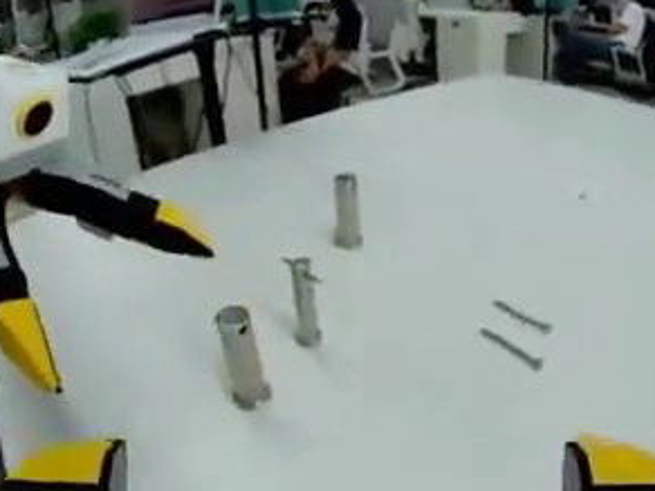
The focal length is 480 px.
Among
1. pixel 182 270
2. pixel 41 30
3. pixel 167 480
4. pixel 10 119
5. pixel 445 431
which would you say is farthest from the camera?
pixel 41 30

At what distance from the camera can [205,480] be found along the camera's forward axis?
0.229m

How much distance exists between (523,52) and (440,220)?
3787 millimetres

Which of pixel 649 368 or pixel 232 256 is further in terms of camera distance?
pixel 232 256

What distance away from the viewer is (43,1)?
416.3 cm

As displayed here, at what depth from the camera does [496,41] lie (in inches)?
128.29

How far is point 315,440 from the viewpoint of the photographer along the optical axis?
252 millimetres

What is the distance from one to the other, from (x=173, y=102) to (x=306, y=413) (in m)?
2.413

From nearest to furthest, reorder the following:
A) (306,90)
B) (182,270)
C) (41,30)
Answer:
(182,270), (306,90), (41,30)

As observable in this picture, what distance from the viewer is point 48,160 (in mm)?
257

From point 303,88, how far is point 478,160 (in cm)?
202.6

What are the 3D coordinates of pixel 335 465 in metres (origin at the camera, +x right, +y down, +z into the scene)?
(0.004, 0.118, 0.237)

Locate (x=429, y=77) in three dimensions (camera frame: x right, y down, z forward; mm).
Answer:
(813, -1331, 3554)

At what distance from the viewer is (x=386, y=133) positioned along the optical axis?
0.712 m

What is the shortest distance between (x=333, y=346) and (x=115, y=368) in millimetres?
155

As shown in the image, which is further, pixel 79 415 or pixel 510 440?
pixel 79 415

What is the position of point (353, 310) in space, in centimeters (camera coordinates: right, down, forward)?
(1.9, 4.8, 35.1)

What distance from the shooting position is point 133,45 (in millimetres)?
692

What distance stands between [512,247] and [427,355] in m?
0.162

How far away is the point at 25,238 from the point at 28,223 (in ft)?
0.167

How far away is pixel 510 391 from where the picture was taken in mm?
269

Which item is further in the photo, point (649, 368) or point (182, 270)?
point (182, 270)

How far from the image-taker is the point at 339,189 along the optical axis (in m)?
0.404
